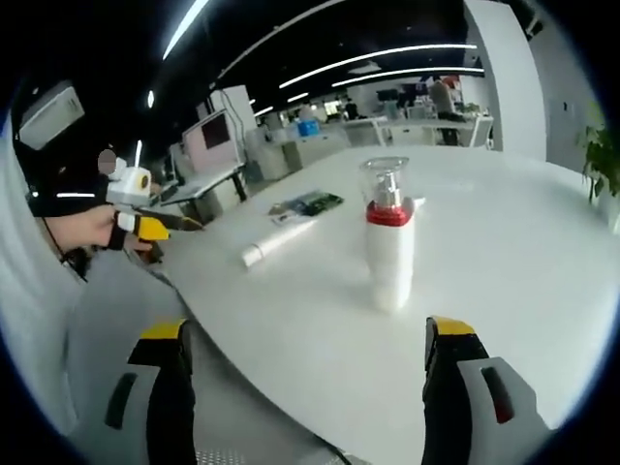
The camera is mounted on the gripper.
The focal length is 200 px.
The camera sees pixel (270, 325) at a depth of 0.25 m.
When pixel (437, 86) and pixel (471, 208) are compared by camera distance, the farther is pixel (437, 86).
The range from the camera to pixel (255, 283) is 0.33 m.
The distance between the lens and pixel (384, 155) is 0.86 m.
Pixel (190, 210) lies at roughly 1.77 m from the camera.
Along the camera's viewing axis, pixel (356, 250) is 0.33 m out.
